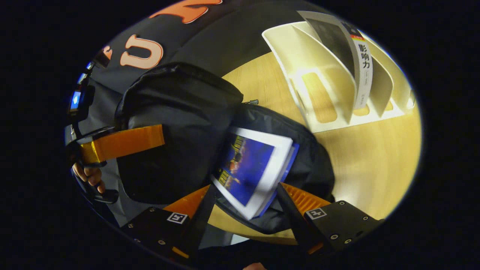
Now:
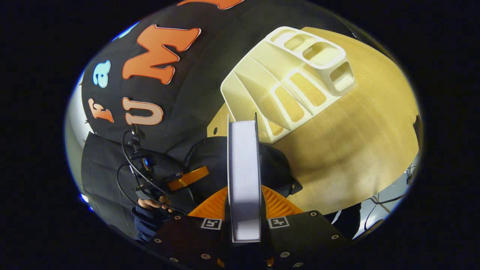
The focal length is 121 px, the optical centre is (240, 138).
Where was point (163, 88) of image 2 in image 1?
[180, 28]
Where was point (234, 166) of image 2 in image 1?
moved
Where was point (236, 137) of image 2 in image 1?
moved
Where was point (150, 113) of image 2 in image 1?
[149, 54]
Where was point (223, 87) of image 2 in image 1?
[268, 35]
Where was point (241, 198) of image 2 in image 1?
moved
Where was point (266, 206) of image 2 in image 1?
on the gripper
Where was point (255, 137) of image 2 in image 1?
moved
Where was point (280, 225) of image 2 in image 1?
on the gripper
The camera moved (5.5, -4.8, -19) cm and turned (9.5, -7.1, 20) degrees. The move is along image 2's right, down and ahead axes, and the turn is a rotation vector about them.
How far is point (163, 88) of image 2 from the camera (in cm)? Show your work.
In image 1: (180, 28)
Lens distortion: too large to triangulate
Depth by eye ~ 50.6 cm
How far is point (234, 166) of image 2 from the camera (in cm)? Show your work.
In image 1: it moved, so can't triangulate
Depth by eye ~ 12.9 cm
